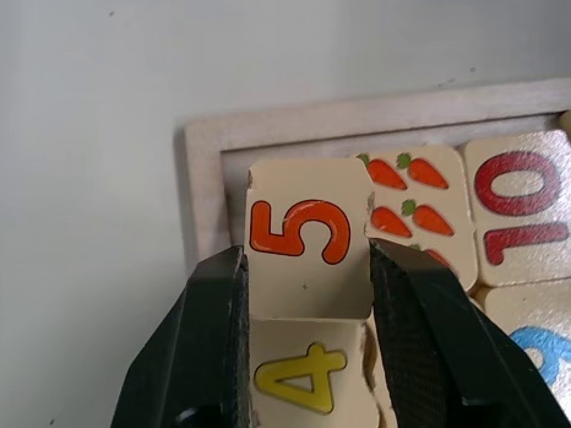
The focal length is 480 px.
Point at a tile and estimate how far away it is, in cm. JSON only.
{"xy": [533, 233], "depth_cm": 11.4}
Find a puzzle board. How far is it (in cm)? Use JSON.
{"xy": [525, 198], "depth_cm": 11.4}
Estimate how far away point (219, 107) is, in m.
0.118
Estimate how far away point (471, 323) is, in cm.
6.9
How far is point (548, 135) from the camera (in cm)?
11.5
